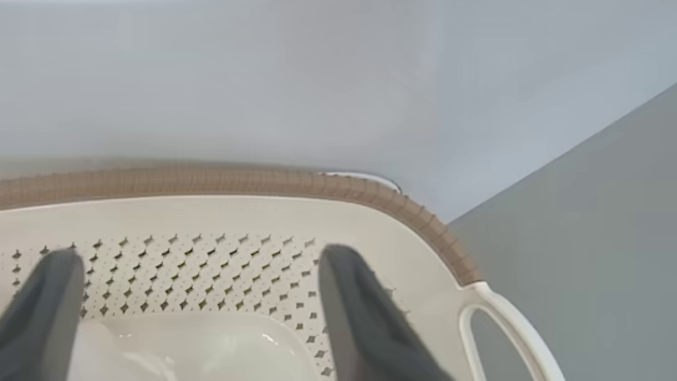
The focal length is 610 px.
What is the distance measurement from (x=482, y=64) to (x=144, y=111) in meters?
0.107

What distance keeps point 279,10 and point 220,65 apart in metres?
0.027

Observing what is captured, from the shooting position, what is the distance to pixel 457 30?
0.184 m

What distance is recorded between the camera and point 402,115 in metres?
0.223

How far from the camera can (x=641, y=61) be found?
22.1cm

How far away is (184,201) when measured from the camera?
0.230m

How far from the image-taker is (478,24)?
7.22 inches

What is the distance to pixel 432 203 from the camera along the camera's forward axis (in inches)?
12.08

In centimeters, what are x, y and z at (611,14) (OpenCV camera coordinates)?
(7.6, -5.1, 19.2)

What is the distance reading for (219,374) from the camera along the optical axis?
31.3 cm

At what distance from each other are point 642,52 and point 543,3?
5.4 centimetres

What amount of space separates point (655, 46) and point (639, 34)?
13mm

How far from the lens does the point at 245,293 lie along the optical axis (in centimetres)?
30.0

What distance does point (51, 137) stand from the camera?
0.629 ft

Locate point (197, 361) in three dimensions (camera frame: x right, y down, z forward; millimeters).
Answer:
(-72, 89, 312)

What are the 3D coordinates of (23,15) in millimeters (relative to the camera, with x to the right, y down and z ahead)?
(-80, -45, 142)

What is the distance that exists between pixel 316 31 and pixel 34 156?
0.110 meters
